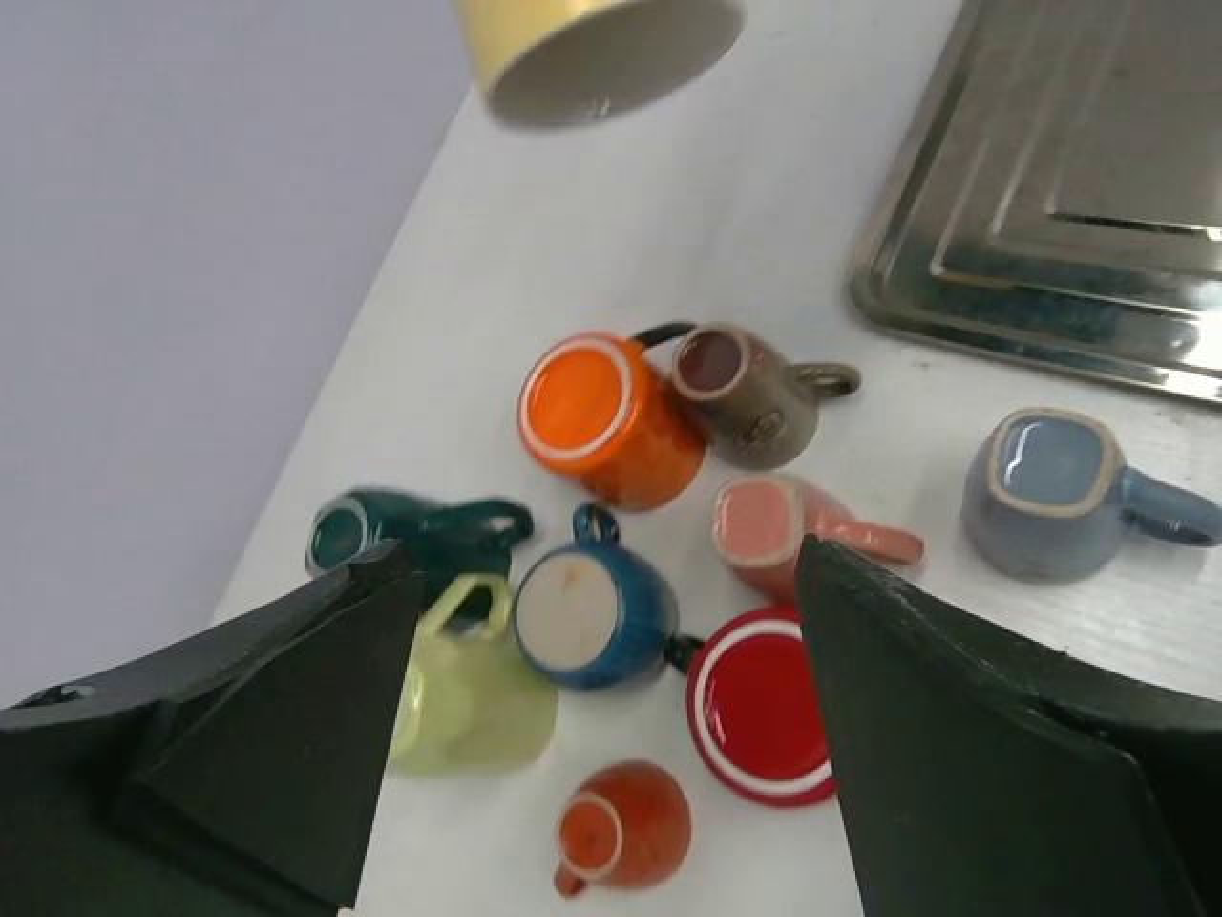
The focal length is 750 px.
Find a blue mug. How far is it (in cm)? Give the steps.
Location: (596, 612)
Endpoints: (528, 661), (648, 563)
Size in the image = sqrt((648 - 528)**2 + (661 - 563)**2) = 155 px
True size ~ 8.2 cm
Depth = focal length * true size / size in the image = 750 * 8.2 / 155 = 39.7 cm
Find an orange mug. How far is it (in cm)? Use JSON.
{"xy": [604, 425], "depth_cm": 39.2}
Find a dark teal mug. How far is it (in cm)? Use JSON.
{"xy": [455, 539], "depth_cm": 45.1}
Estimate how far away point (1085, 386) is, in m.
0.363
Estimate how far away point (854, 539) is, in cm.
33.3
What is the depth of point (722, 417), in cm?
37.8
